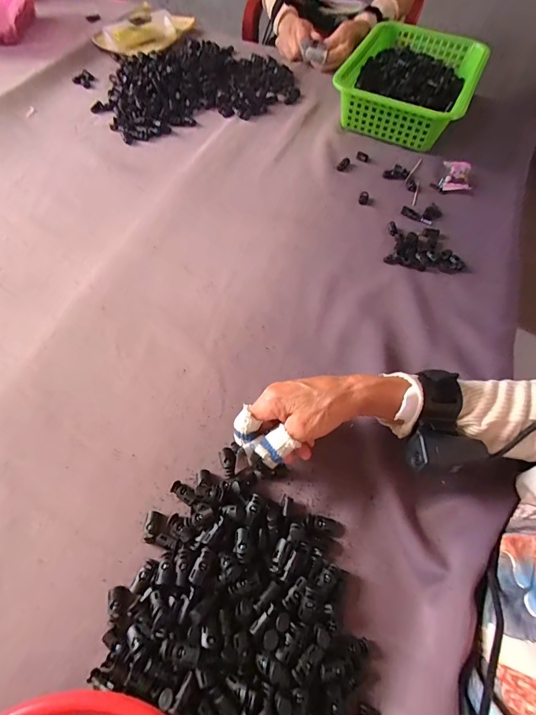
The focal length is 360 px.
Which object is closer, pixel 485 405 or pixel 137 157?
pixel 485 405

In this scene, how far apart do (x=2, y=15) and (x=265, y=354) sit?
34.80 inches

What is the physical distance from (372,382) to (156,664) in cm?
28.0

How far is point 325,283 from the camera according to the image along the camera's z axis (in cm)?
49.2

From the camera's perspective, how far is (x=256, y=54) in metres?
0.776

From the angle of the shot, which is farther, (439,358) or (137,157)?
(137,157)

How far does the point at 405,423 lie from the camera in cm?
33.6

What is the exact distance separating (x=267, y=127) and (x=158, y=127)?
19.7 cm

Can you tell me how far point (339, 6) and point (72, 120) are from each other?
677 mm

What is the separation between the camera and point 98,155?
60.8cm

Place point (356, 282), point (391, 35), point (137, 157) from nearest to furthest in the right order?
1. point (356, 282)
2. point (137, 157)
3. point (391, 35)

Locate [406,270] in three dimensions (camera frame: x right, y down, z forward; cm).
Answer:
(19.4, -12.2, 50.1)

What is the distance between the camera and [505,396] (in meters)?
0.328

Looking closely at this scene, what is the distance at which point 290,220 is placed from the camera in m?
0.561

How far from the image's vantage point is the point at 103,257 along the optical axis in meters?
0.496

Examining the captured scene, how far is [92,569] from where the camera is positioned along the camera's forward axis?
0.319 meters

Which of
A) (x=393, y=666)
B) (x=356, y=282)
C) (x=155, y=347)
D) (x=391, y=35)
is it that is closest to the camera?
(x=393, y=666)

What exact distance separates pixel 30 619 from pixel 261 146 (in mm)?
709

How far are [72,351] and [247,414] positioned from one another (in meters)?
0.236

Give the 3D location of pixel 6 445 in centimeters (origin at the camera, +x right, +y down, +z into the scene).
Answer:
(-26.7, 9.0, 36.5)

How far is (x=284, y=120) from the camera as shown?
67.0cm

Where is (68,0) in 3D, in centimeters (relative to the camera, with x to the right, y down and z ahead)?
(-47.0, -84.0, 84.1)

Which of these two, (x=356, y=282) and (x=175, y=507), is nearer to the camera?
(x=175, y=507)
